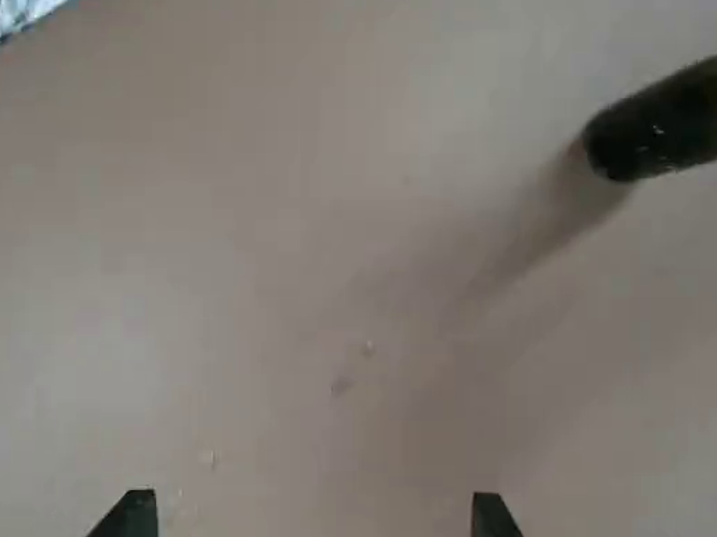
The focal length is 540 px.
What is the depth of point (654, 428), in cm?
61.7
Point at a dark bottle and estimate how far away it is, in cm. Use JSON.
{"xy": [713, 108], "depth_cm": 42.2}
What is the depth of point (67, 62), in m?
0.500
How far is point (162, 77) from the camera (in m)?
0.512
